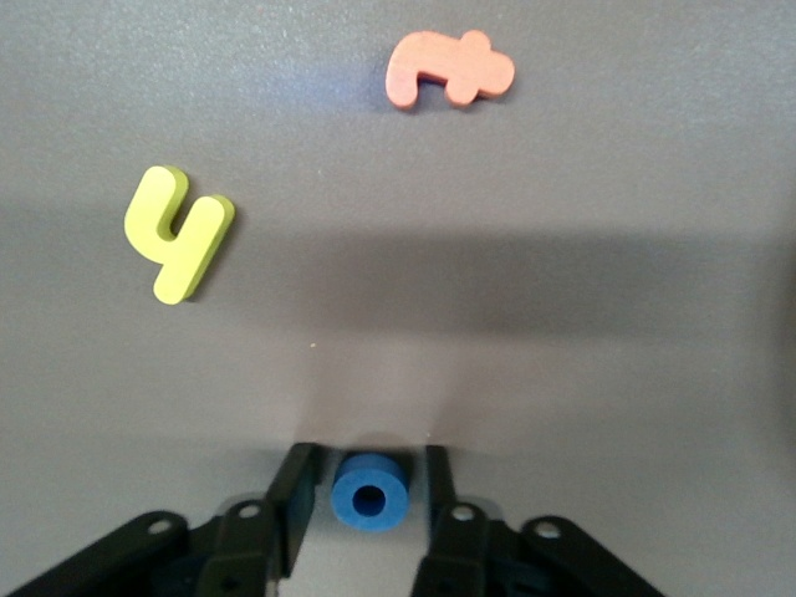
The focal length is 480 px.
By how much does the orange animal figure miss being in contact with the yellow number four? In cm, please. 5 cm
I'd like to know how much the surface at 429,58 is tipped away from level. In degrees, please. 1°
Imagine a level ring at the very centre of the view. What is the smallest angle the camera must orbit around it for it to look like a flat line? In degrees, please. 75°
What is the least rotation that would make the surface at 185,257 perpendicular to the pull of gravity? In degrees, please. 2°
